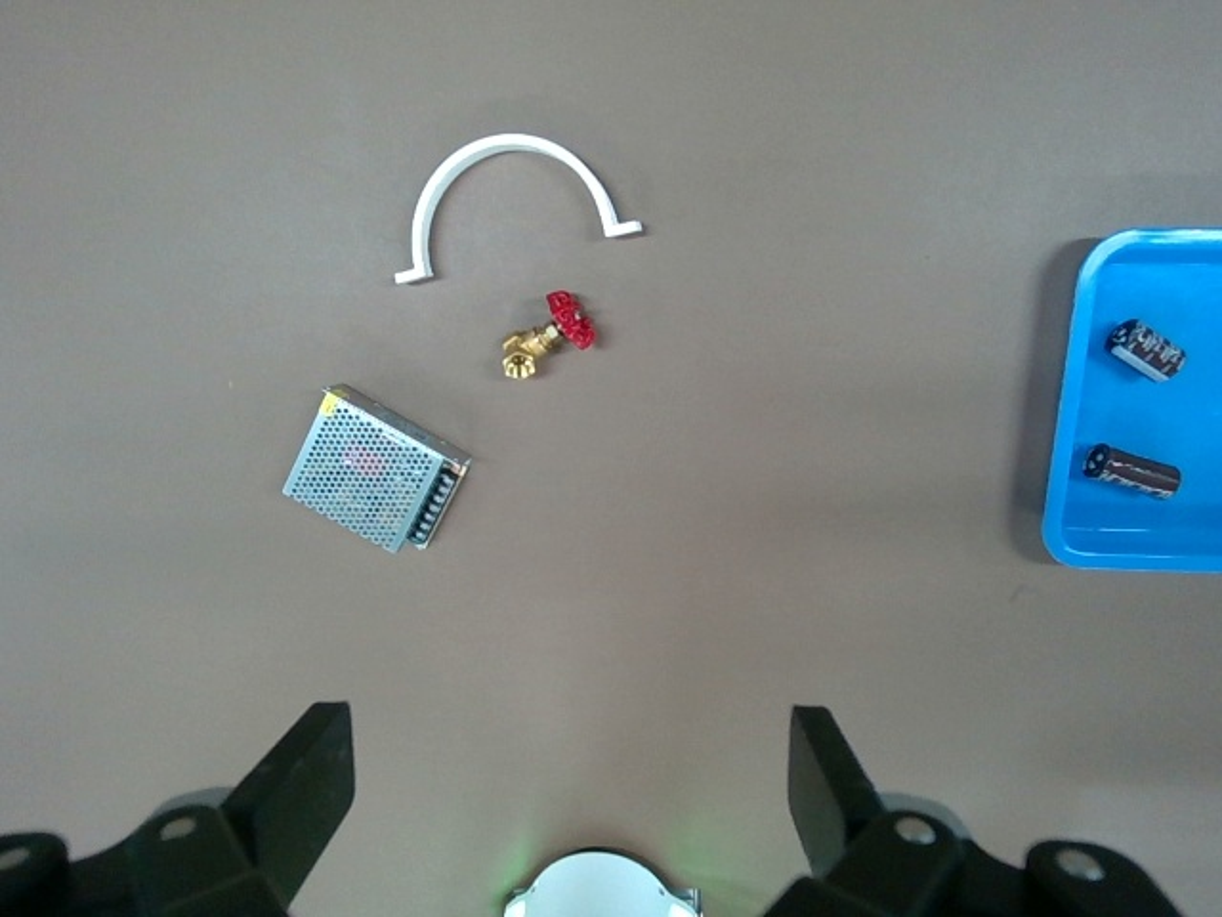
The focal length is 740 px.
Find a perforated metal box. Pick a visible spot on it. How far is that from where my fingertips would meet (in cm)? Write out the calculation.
Where the fingertips would meet: at (570, 746), depth ≈ 16.4 cm
Perforated metal box: at (375, 472), depth ≈ 61.7 cm
Forward = object depth - fingertip depth = 61.7 - 16.4 = 45.3 cm
Right of the fingertips ≈ -19.1 cm
Down from the fingertips ≈ -5.7 cm
Distance = √(forward² + right² + down²) = √(45.3² + (-19.1)² + (-5.7)²) = 49.5 cm
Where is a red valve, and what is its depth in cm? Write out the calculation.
Pixel: (575, 325)
Edge pixels: (551, 292), (589, 345)
Apparent size = √((589 - 551)² + (345 - 292)²) = 65 px
Real size ≈ 5.0 cm
Depth = focal length · real size / apparent size = 740 · 5.0 / 65 = 56.9 cm
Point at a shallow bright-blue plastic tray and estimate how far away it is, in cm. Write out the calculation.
Pixel: (1152, 276)
Edge pixels: (1132, 232), (1132, 568)
Apparent size = 568 - 232 = 336 px
Real size ≈ 26.4 cm
Depth = focal length · real size / apparent size = 740 · 26.4 / 336 = 58.1 cm
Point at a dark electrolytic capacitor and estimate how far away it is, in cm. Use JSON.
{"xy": [1110, 463], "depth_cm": 57.8}
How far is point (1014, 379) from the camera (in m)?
0.598
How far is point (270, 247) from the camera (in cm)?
61.3
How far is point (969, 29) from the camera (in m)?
0.543
